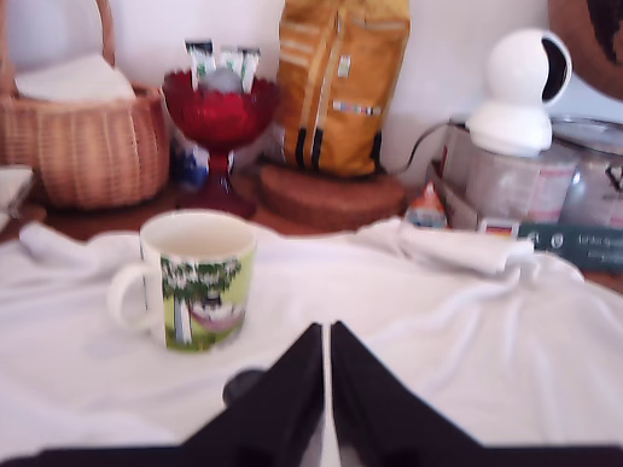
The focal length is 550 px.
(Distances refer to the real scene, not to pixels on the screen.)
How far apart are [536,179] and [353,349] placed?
49.2cm

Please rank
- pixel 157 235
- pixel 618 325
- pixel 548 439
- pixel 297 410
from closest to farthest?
pixel 297 410 → pixel 548 439 → pixel 157 235 → pixel 618 325

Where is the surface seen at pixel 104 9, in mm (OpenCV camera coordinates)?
(-241, -262, 626)

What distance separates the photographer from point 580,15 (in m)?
0.596

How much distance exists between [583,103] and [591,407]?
1.526 ft

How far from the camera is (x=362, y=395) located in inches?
3.74

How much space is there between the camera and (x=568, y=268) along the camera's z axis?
545 mm

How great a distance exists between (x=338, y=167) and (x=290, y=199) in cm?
8.3

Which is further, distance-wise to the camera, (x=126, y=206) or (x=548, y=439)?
(x=126, y=206)

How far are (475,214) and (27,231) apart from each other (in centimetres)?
43.2

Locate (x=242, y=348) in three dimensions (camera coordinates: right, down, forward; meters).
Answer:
(-0.050, 0.083, 0.400)

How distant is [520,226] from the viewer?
57.1cm

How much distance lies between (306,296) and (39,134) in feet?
0.991

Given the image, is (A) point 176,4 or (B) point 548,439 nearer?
(B) point 548,439

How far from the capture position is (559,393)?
391 millimetres

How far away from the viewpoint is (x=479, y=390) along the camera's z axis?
386mm

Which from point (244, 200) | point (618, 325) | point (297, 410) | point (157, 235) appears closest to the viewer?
point (297, 410)

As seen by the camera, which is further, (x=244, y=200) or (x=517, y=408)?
(x=244, y=200)

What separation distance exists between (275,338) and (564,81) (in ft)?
1.195

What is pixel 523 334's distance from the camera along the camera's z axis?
455 mm

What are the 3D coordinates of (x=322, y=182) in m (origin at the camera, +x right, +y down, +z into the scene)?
(0.014, -0.063, 0.672)

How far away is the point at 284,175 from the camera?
682 mm

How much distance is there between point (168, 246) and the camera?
0.407 metres
